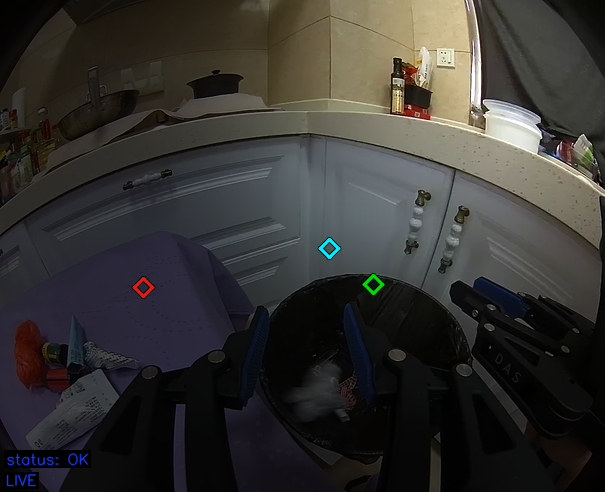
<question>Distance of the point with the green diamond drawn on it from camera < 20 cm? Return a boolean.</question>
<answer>False</answer>
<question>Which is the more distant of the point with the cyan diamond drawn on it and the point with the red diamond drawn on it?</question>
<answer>The point with the cyan diamond drawn on it</answer>
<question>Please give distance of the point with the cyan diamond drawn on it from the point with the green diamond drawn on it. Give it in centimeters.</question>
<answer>31.5 cm</answer>
